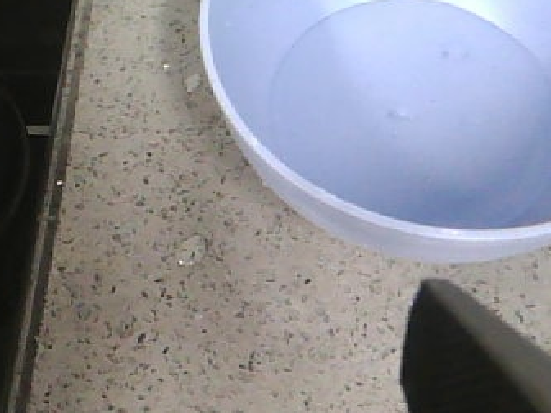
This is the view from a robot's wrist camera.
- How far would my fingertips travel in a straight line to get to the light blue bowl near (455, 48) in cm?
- approximately 23.0 cm
